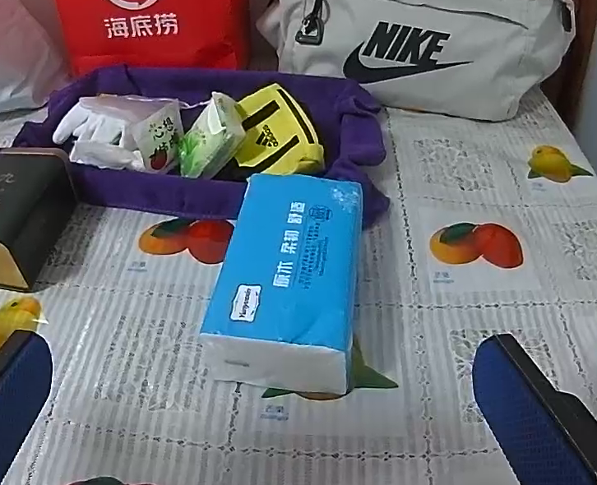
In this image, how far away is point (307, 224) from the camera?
34.8 centimetres

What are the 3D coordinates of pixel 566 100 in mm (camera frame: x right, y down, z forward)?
(429, -213, 700)

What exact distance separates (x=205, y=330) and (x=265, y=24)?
430 mm

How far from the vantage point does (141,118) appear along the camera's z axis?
1.538 feet

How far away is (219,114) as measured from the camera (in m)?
0.42

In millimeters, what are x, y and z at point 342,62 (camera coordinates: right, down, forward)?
(51, -200, 542)

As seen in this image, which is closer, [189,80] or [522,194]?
[522,194]

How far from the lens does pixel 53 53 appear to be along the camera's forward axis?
1.896 ft

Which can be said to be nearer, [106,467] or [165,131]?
[106,467]

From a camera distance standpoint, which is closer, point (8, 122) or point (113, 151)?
point (113, 151)

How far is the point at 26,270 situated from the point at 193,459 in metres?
0.21

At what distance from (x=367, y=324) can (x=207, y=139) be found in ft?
0.69

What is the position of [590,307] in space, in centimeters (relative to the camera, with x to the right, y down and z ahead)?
(23.8, 5.7, 36.1)

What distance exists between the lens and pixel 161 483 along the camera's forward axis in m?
0.27

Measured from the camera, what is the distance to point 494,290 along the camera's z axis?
1.239ft

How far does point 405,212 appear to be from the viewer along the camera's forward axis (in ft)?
1.45

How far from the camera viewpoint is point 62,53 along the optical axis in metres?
0.60

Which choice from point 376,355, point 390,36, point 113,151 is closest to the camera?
point 376,355

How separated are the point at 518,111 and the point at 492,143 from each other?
0.10 m

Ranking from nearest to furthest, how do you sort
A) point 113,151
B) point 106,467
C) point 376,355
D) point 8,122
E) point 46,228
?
point 106,467 < point 376,355 < point 46,228 < point 113,151 < point 8,122

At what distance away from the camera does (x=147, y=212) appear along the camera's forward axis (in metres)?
0.45

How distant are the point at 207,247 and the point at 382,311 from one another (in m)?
0.15

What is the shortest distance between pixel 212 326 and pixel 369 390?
11.2 cm
